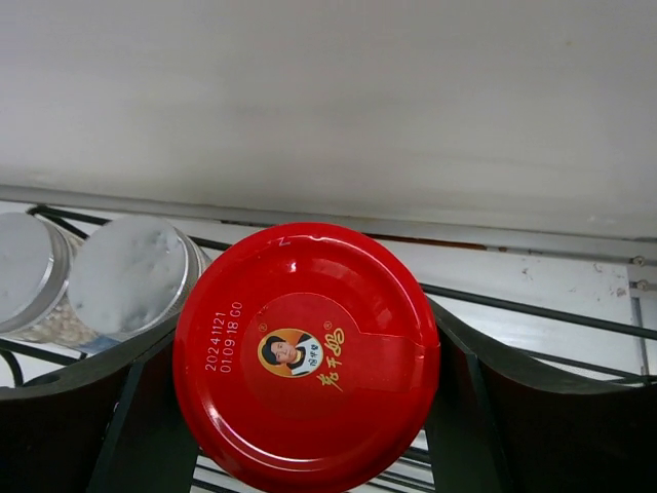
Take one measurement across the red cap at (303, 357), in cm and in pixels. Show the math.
Actual size ≈ 6.4 cm
Endpoints: (175, 357), (438, 357)
Size in the image = 438 - 175 = 263 px
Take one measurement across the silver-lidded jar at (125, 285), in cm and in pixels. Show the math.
Actual size ≈ 5.7 cm
Endpoints: (93, 328), (171, 225)
Size in the image = √((171 - 93)² + (328 - 225)²) = 129 px
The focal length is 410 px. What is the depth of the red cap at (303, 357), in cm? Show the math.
Depth = focal length · actual size / size in the image = 410 · 6.4 / 263 = 10.0 cm
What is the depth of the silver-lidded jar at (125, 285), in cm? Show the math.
Depth = focal length · actual size / size in the image = 410 · 5.7 / 129 = 18.1 cm
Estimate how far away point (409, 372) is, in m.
0.097
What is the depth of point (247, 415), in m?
0.095
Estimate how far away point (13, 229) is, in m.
0.194
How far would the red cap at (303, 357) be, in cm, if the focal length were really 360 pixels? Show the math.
Depth = focal length · actual size / size in the image = 360 · 6.4 / 263 = 8.8 cm
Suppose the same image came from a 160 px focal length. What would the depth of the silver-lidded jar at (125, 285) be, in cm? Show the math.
Depth = focal length · actual size / size in the image = 160 · 5.7 / 129 = 7.1 cm
